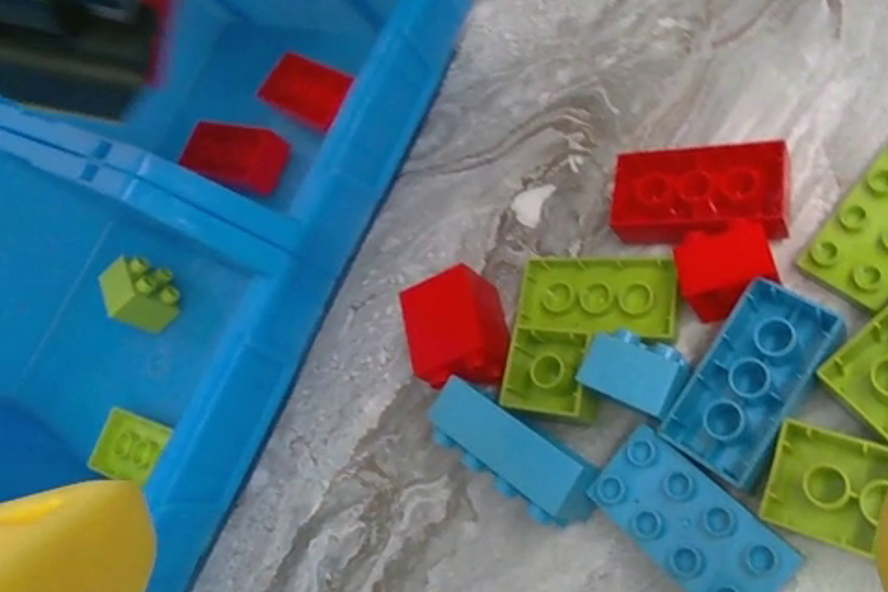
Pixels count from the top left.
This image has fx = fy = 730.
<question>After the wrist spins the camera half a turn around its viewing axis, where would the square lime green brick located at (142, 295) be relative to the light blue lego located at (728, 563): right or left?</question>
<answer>right</answer>
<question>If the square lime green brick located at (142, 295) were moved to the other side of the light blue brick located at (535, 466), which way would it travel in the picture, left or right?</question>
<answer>right</answer>
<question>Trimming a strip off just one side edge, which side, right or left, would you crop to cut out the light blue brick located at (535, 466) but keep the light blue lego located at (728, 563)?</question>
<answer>left</answer>
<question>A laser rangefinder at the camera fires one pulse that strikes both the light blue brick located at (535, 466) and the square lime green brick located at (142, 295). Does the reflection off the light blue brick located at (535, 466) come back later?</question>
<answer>no</answer>
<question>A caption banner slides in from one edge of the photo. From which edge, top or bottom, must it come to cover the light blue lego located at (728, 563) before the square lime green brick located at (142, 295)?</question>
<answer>bottom</answer>
